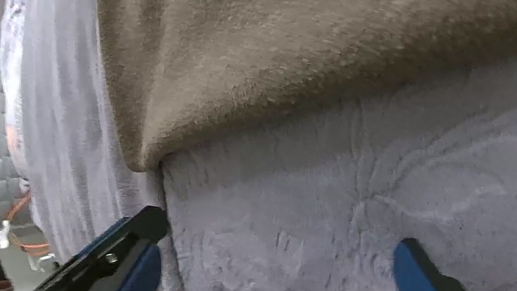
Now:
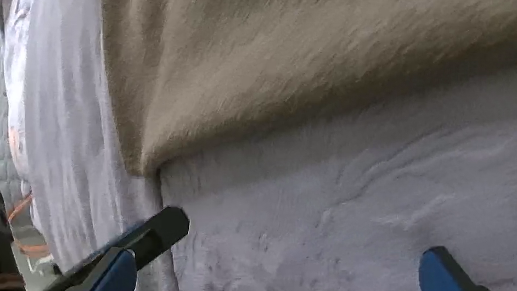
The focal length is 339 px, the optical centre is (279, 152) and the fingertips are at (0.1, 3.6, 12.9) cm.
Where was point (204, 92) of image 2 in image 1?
[212, 77]
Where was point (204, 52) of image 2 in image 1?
[211, 33]
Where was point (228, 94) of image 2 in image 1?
[239, 77]
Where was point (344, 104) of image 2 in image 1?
[375, 84]
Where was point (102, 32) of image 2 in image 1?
[98, 19]
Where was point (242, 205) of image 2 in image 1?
[255, 199]
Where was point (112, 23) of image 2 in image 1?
[108, 9]
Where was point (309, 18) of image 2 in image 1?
out of view
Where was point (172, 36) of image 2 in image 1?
[173, 18]
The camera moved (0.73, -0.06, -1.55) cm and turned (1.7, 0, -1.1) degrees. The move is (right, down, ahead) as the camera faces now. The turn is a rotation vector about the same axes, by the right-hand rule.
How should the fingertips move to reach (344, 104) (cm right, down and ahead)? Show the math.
Same point in image 1: (375, 84)
Lens distortion: small
With the camera's turn undone = (375, 84) rotated by (-1.7, 0, 1.1) degrees = (376, 96)
Disparity in x = 376 − 344 = 32 px
Pixels from centre = 376 − 279 = 97 px
Depth = (focal length × move right − pixels from centre × move ahead) / disparity = (339 × 0.73 − 97 × (-1.55)) / 32 = (247.47 − (-150.35)) / 32 = 397.82 / 32 = 12.4 cm
Right of the camera = (x − centre x) × depth / focal length = (344 − 279) × 12.4 / 339 = 2.4 cm
Down from the camera = (y − centre y) × depth / focal length = (104 − 152) × 12.4 / 339 = -1.8 cm
Offset = (right, down, depth) − fingertips = (2.4, -1.8, 12.4) − (0.1, 3.6, 12.9) = (2.3, -5.4, -0.5) cm
Is that point where the fingertips would close? no
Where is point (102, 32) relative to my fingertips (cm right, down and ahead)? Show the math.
Same point in image 1: (98, 19)
Lens distortion: too large to triangulate
Estimated depth ≈ 23.4 cm
Right of the camera ≈ -14.2 cm
Down from the camera ≈ -9.7 cm
Offset = (right, down, depth) − fingertips = (-14.2, -9.7, 23.4) − (0.1, 3.6, 12.9) = (-14.3, -13.3, 10.5) cm
Is that point where the fingertips would close? no
